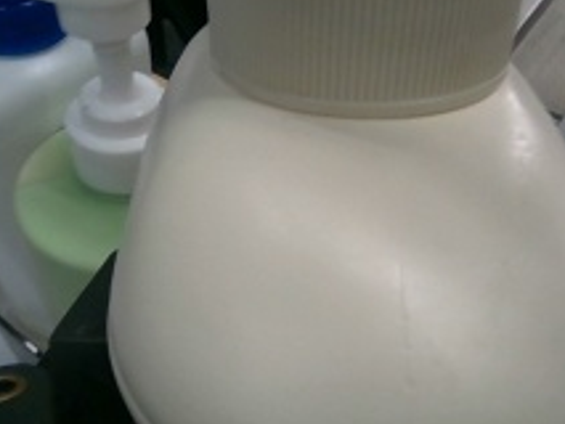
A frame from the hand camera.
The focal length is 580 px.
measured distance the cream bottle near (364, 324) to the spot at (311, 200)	15 millimeters
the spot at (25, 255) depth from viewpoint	242 millimeters
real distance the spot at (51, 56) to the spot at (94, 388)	157 millimeters
